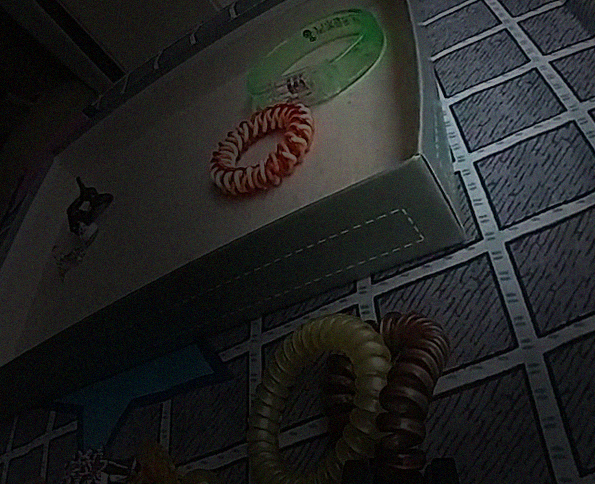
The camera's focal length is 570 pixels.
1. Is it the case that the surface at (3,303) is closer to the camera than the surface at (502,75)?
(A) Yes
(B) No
B
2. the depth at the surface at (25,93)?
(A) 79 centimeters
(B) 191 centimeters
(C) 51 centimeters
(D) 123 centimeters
D
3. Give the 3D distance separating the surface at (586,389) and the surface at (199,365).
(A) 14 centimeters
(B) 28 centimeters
A
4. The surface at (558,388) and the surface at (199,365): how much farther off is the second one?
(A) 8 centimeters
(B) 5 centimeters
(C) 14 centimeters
A
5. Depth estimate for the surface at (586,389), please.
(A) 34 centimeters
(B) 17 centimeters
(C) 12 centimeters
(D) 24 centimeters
C
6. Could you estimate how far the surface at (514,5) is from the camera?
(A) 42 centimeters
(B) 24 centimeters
B
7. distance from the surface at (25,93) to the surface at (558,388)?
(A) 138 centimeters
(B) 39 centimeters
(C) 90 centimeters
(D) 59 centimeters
A
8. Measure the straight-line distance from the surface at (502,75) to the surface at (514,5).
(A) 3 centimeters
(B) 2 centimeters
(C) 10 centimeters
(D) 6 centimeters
D
